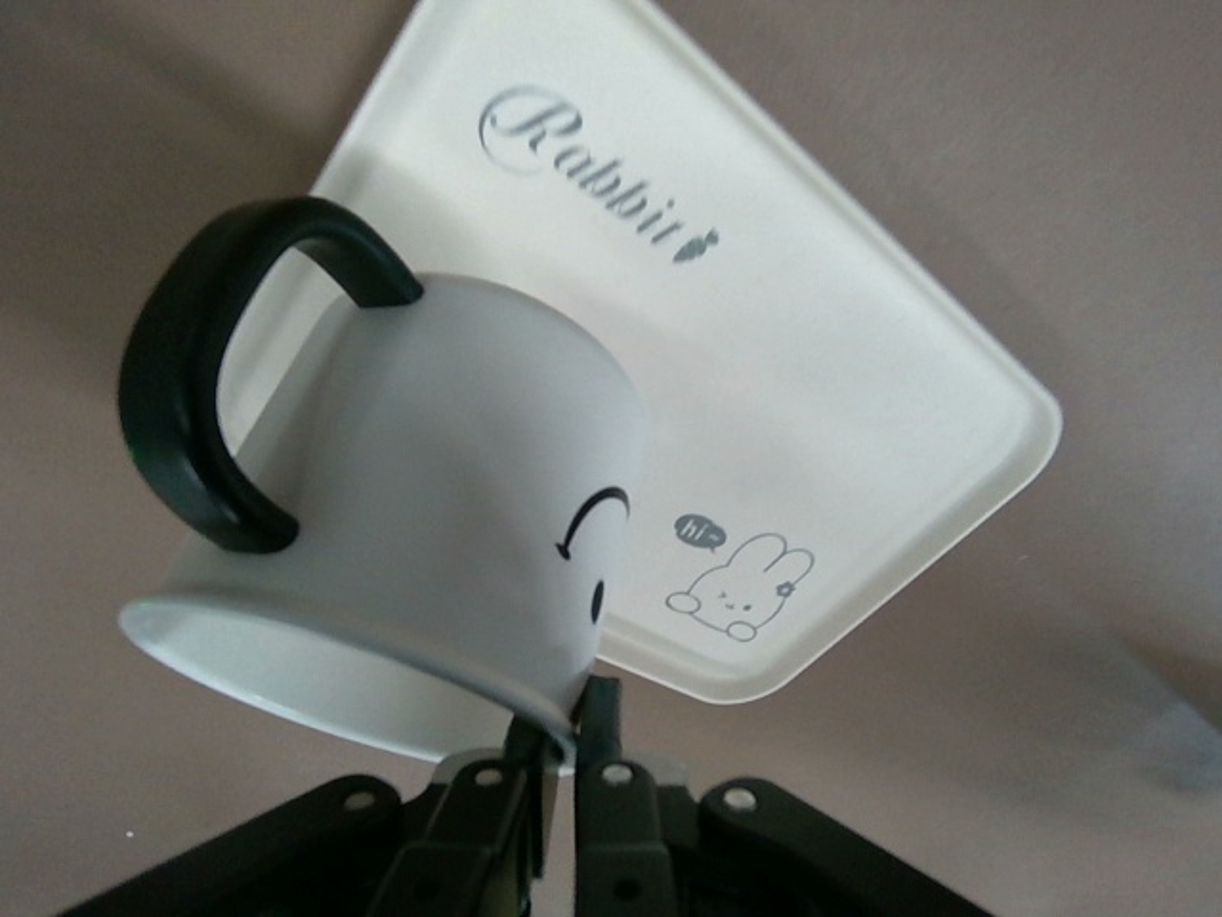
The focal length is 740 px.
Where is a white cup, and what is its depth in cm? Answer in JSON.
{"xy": [447, 438], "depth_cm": 12.8}
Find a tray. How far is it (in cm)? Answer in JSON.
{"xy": [548, 148], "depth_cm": 22.9}
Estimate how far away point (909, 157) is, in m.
0.251
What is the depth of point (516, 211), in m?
0.239
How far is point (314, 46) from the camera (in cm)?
20.8
